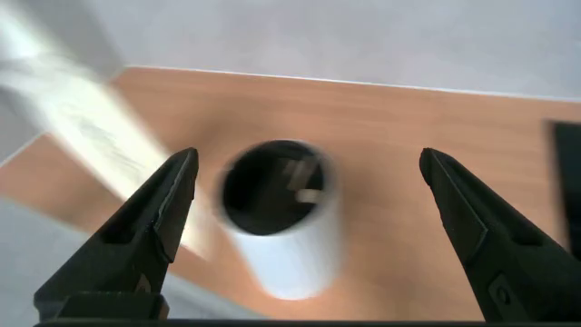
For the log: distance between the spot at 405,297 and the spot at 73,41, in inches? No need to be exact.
It comes to 47in.
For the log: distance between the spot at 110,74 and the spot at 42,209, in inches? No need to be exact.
It comes to 22in.
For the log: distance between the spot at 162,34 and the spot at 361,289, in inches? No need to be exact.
It comes to 36in.
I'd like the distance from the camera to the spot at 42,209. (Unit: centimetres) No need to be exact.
The depth is 75cm.
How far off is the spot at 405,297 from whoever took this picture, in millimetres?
426mm or so.
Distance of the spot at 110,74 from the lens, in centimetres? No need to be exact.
It's 109cm away.
